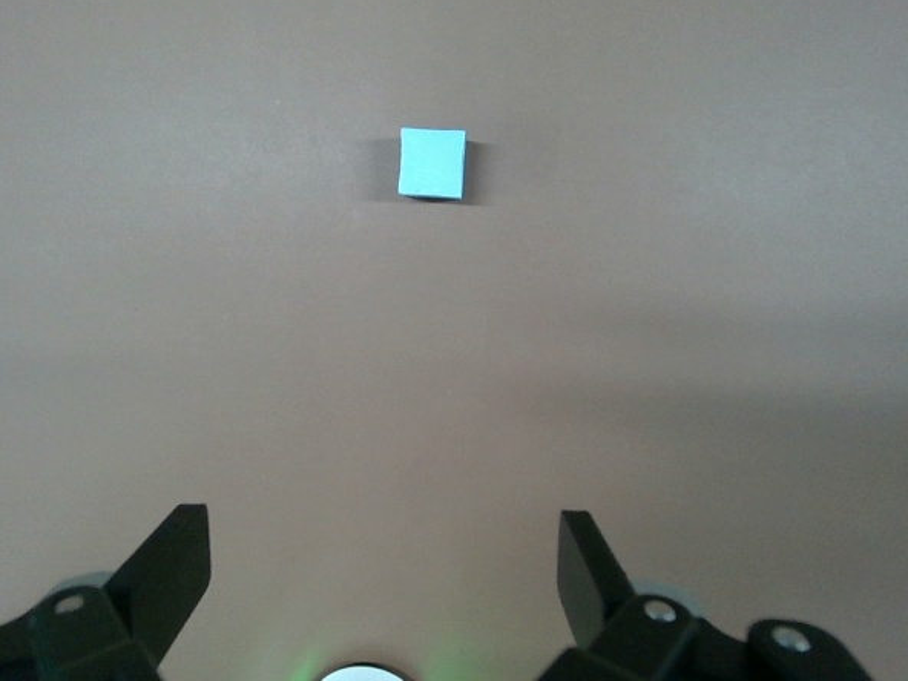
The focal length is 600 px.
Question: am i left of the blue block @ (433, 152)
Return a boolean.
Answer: True

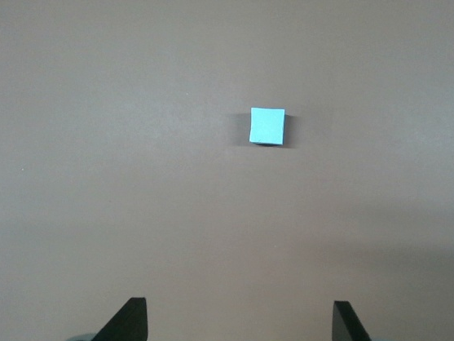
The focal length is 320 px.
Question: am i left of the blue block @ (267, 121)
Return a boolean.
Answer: True

